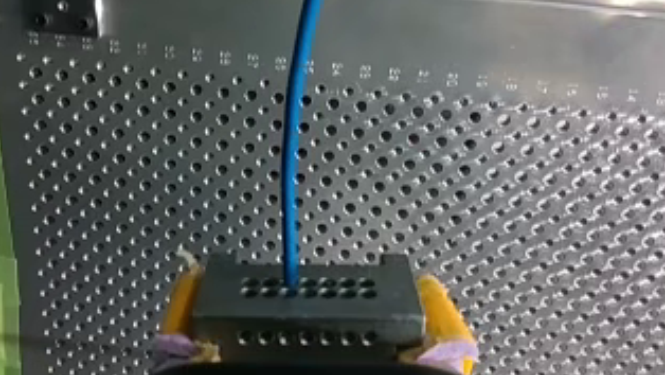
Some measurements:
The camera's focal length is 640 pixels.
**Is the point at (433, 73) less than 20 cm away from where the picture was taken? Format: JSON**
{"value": false}

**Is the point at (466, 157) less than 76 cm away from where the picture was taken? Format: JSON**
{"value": true}

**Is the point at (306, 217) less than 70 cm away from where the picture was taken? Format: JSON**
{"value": true}

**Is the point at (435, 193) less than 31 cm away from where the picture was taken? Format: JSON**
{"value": false}

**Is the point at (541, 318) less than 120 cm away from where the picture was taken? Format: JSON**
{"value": true}

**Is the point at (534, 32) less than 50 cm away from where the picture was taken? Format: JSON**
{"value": true}

